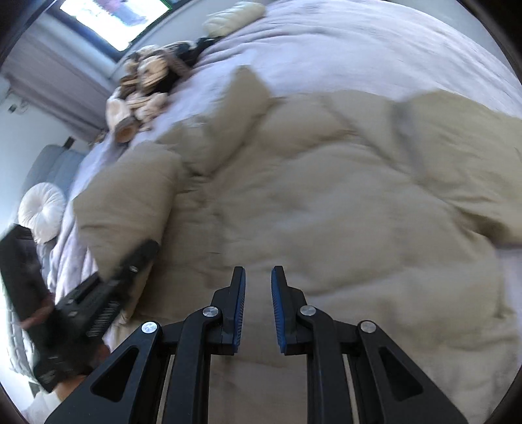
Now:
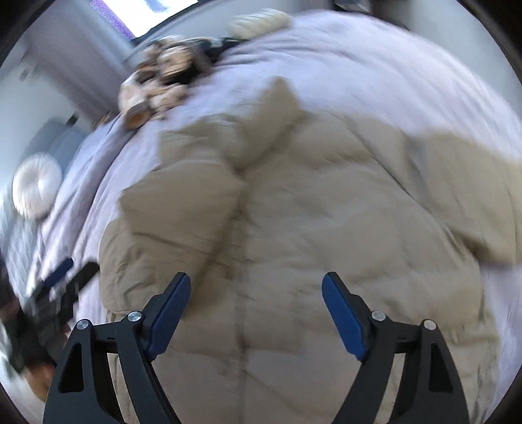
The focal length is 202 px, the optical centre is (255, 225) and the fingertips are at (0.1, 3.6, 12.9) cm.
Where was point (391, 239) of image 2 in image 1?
[381, 228]
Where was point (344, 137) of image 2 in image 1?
[318, 117]
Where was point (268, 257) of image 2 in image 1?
[246, 262]
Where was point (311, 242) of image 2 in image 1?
[288, 242]
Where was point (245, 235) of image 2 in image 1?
[223, 240]
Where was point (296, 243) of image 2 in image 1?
[273, 243]
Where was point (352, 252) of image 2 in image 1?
[335, 249]
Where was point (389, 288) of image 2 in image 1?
[380, 289]
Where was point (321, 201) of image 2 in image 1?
[297, 193]
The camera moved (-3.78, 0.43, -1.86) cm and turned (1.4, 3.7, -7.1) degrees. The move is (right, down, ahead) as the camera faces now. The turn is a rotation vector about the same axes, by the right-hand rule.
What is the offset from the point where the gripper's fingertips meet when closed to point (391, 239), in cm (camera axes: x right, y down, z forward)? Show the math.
Same point in image 1: (381, 228)
Lens distortion: too large to triangulate
Depth by eye ≈ 14.5 cm
Right of the camera ≈ 11.7 cm
Down from the camera ≈ 1.2 cm
Offset = (right, down, depth) - fingertips = (11.7, 1.2, 14.5) - (0.1, 3.6, 12.9) = (11.6, -2.4, 1.6) cm
If I closed now, would that point be between the fingertips? no
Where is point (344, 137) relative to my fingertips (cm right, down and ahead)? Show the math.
Same point in image 1: (318, 117)
Lens distortion: too large to triangulate
Depth by eye ≈ 19.9 cm
Right of the camera ≈ 10.1 cm
Down from the camera ≈ -10.0 cm
Offset = (right, down, depth) - fingertips = (10.1, -10.0, 19.9) - (0.1, 3.6, 12.9) = (10.0, -13.6, 7.0) cm
If I closed now, would that point be between the fingertips? no
